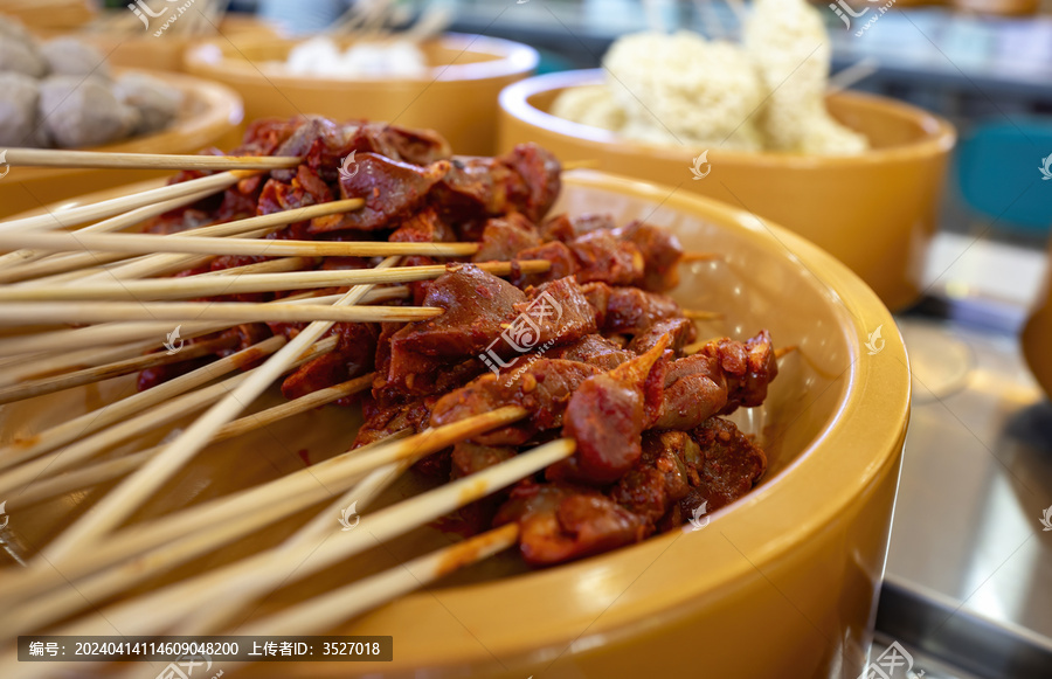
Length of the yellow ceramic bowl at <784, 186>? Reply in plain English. The estimate for the length of the yellow ceramic bowl at <784, 186> is 23.0 cm.
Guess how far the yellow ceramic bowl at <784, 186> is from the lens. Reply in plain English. In camera coordinates, the yellow ceramic bowl at <784, 186> has a depth of 46.5 cm.
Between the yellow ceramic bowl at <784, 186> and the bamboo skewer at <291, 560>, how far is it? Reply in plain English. The direct distance between the bamboo skewer at <291, 560> and the yellow ceramic bowl at <784, 186> works out to 33.1 cm.
